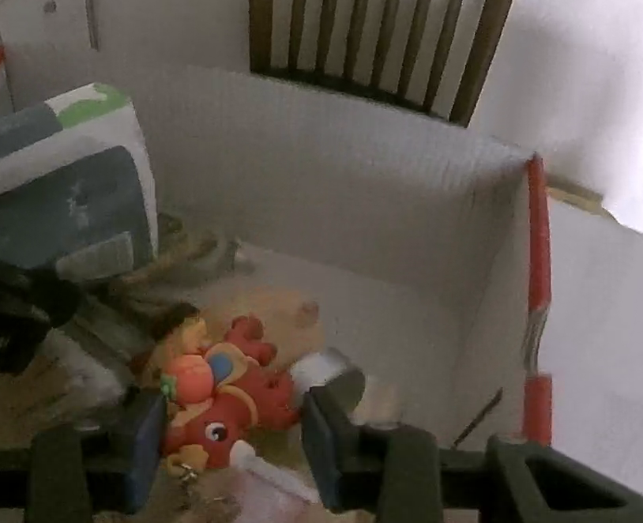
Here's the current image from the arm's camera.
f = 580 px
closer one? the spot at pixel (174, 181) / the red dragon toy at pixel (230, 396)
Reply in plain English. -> Of the spot at pixel (174, 181) and the red dragon toy at pixel (230, 396), nearest the camera position is the red dragon toy at pixel (230, 396).
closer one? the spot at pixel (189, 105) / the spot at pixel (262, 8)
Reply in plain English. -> Of the spot at pixel (189, 105) and the spot at pixel (262, 8), nearest the camera position is the spot at pixel (189, 105).
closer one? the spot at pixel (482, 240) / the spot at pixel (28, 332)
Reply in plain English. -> Of the spot at pixel (482, 240) and the spot at pixel (28, 332), nearest the camera position is the spot at pixel (28, 332).
